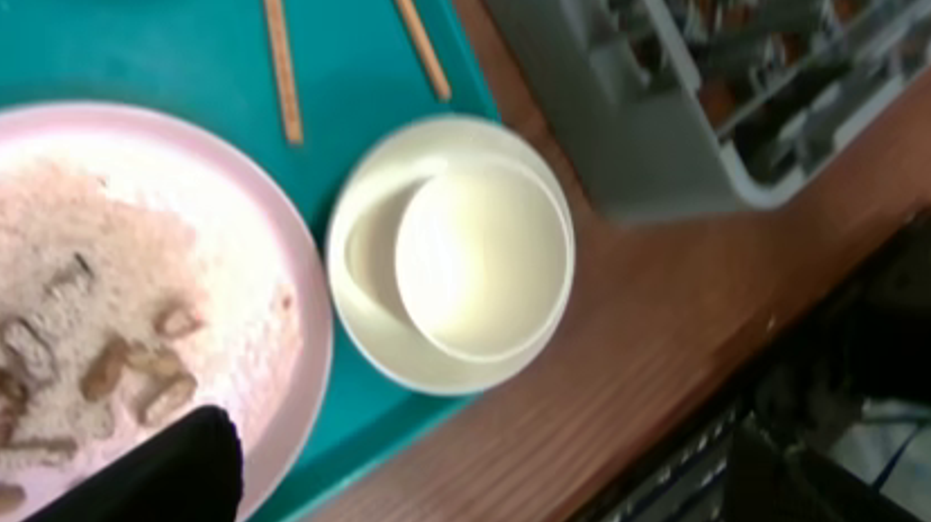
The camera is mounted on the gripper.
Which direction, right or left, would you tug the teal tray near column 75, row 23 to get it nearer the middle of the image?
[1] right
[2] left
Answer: 1
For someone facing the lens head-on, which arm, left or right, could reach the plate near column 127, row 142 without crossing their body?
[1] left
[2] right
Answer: 2
